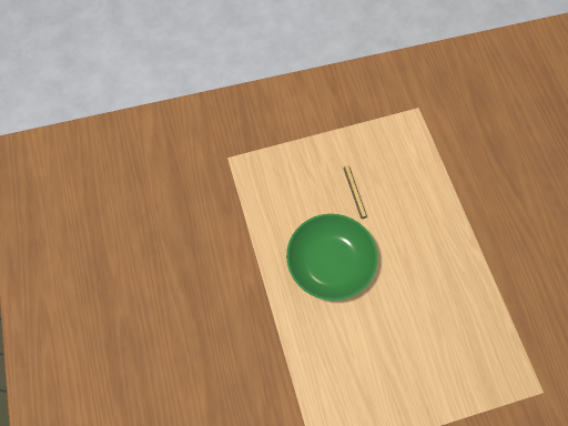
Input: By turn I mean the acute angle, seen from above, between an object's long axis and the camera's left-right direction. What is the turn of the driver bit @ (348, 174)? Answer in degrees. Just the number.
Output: 75
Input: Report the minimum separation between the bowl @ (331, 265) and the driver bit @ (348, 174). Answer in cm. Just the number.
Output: 2
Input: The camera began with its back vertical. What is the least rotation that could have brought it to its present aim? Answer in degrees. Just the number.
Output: 68
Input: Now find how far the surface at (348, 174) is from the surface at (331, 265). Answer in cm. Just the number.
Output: 13
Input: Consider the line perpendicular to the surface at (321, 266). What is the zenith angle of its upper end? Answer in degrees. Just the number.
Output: 0
